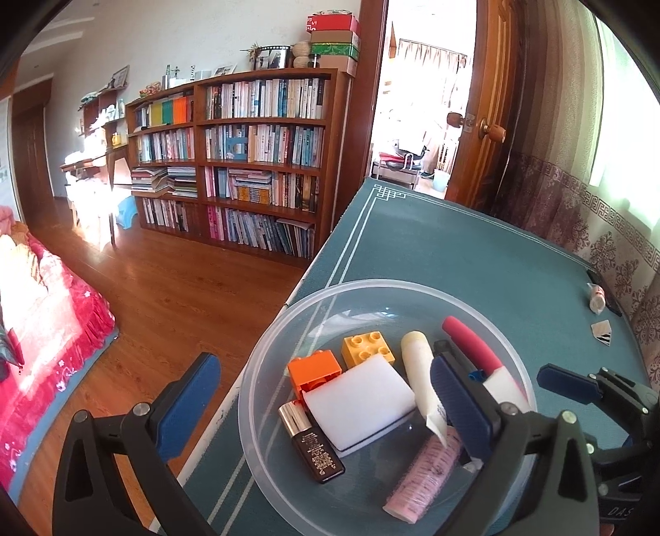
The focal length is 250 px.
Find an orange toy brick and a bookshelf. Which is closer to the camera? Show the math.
Orange toy brick: pixel (308, 373), depth ≈ 15.4 cm
Bookshelf: pixel (335, 90), depth ≈ 85.9 cm
Depths: 15.4 < 85.9
Closer to the camera: orange toy brick
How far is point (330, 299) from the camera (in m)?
0.213
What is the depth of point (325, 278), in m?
0.284
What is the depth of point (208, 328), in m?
1.063
